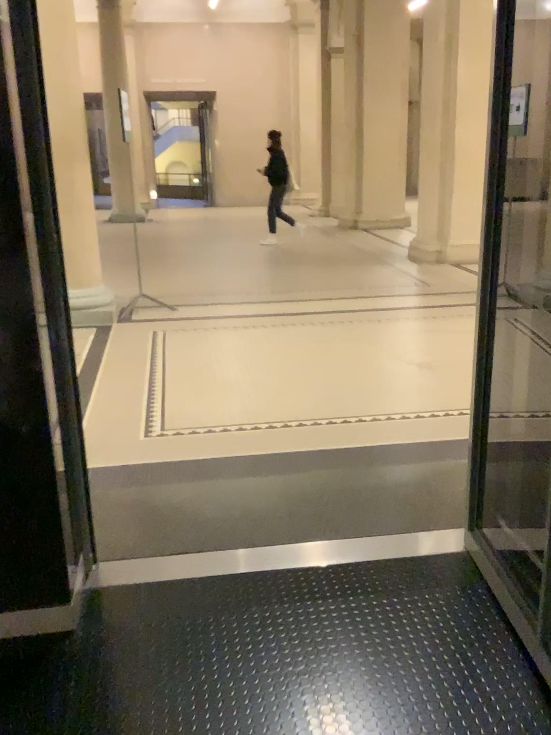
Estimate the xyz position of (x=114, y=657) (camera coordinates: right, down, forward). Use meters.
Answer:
(-0.46, 0.83, 2.19)

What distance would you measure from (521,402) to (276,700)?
2651 mm

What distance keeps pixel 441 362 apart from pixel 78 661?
10.7ft

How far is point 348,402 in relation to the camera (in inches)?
168

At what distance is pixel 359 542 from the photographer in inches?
109

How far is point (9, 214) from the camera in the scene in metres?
2.05

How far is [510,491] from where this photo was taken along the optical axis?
3.00 meters

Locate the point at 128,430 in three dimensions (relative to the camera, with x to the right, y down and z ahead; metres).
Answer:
(-0.74, 0.32, 3.93)

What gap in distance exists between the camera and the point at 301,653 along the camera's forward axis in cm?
218

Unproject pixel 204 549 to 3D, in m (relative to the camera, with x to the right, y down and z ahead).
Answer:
(-0.26, 0.65, 2.76)

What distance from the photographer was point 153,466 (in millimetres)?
3501

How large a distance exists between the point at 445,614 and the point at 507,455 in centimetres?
124

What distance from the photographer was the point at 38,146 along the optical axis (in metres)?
2.31

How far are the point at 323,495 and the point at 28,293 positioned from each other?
5.20ft

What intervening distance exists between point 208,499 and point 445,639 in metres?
1.25

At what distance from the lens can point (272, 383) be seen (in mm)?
4596

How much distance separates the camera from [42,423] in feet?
6.89

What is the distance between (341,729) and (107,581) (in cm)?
98
